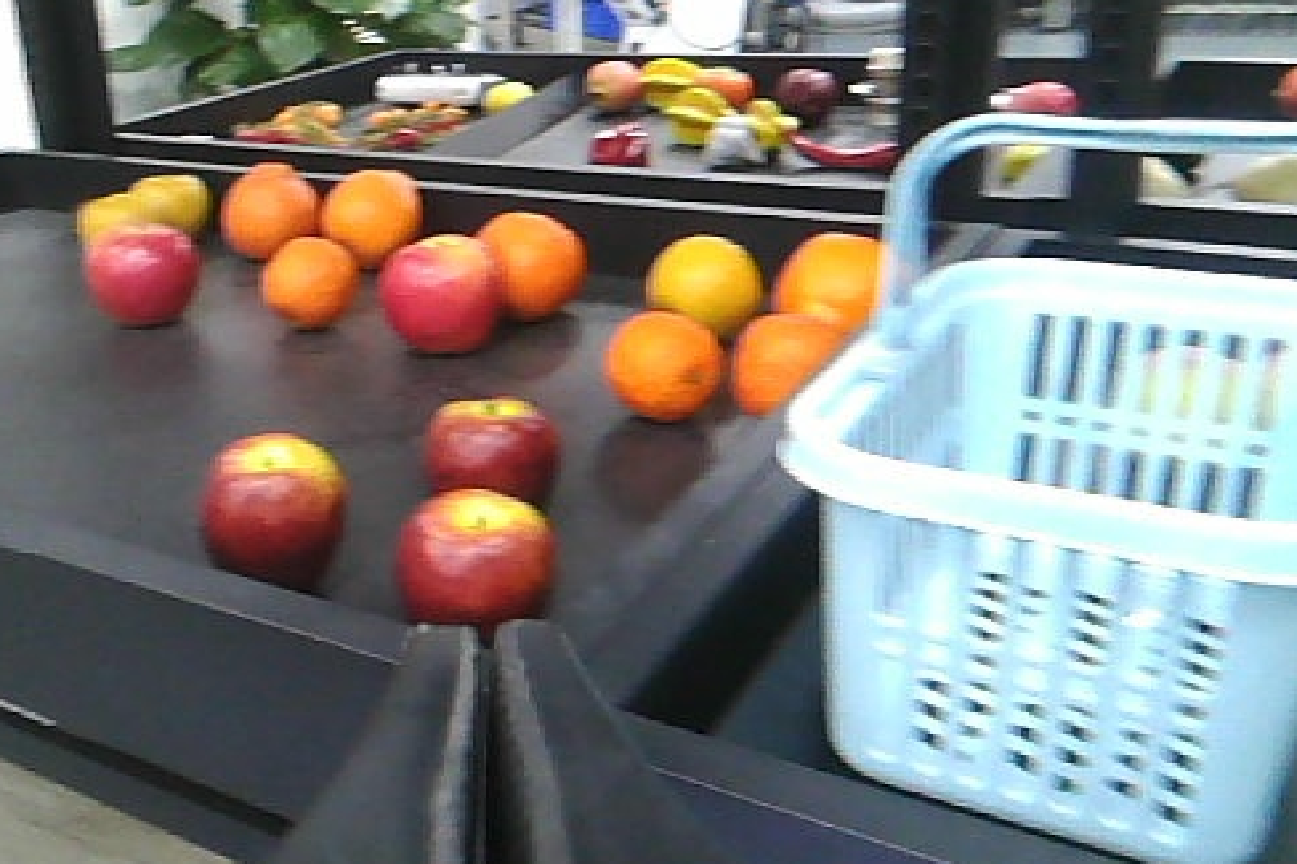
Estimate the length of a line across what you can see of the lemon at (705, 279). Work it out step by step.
Actual span ≈ 8.6 cm
Edges: (657, 258), (762, 305)
Apparent span = √((762 - 657)² + (305 - 258)²) = 115 px
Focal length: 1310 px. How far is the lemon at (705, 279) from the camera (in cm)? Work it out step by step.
Distance = focal length · actual span / apparent span = 1310 · 8.6 / 115 = 98.0 cm
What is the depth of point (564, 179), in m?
1.320
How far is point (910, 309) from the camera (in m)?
0.581
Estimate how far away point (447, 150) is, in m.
1.611
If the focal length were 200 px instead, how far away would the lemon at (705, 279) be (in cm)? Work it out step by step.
Distance = focal length · actual span / apparent span = 200 · 8.6 / 115 = 15.0 cm
